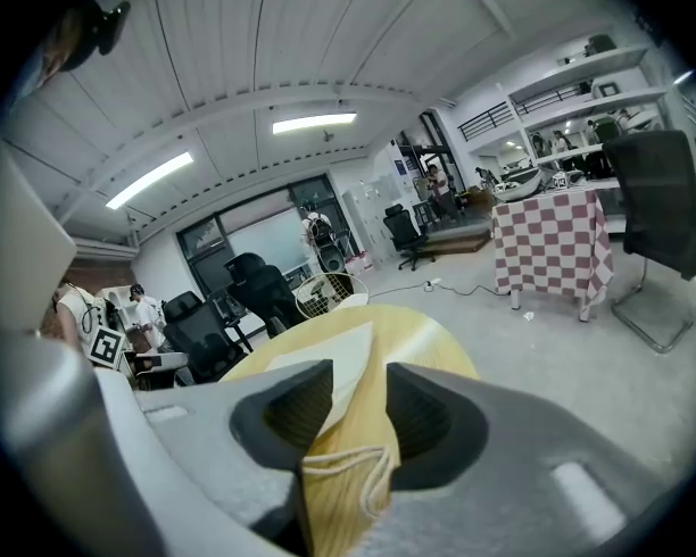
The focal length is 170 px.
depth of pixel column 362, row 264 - 137.3 in
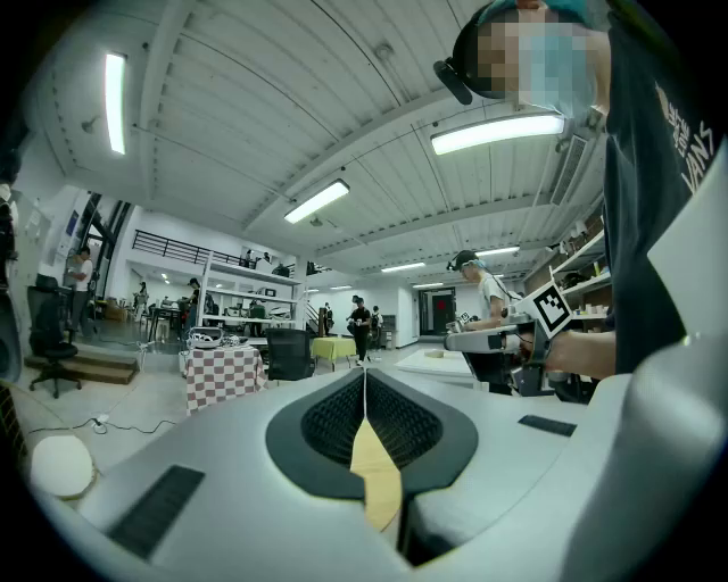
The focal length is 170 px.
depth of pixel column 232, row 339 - 57.4 in
